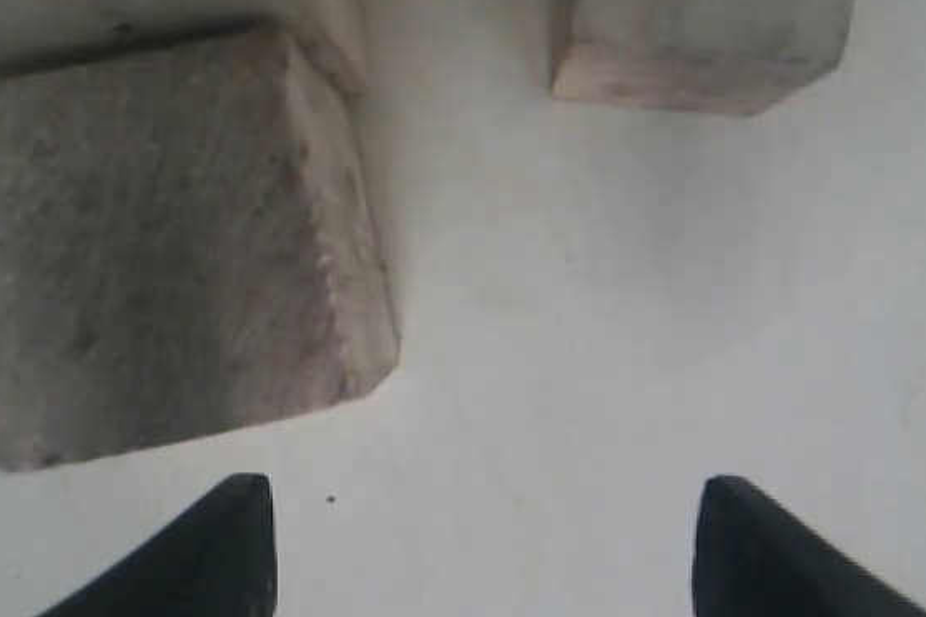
Suppose the tan cube at (155, 273) gets towed away from the smallest cube at (700, 15). Which side of the tan cube at (155, 273) is at the back, right or left?
Right.

Dragging the mouse pointer from the tan cube at (155, 273) to the smallest cube at (700, 15) in this image, which way would it move, right or left?
Right.

